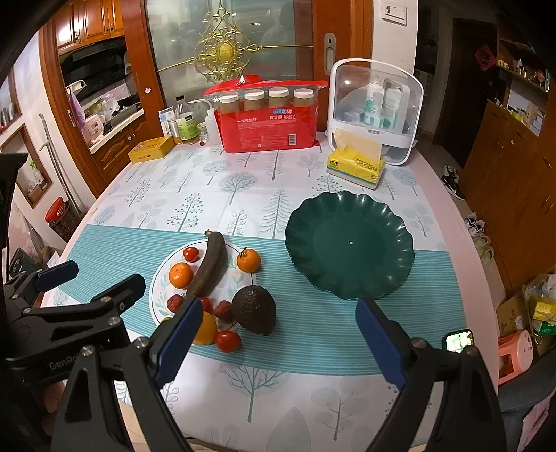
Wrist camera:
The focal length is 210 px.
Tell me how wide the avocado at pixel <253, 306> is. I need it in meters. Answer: Approximately 0.059 m.
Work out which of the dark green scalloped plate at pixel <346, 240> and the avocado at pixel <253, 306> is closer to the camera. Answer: Going with the avocado.
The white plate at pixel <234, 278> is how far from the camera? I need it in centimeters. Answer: Around 34.5 cm.
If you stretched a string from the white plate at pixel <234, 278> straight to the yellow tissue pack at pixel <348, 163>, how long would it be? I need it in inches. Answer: It's about 14.1 in.
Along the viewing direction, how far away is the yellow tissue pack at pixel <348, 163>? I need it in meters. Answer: Roughly 0.461 m.
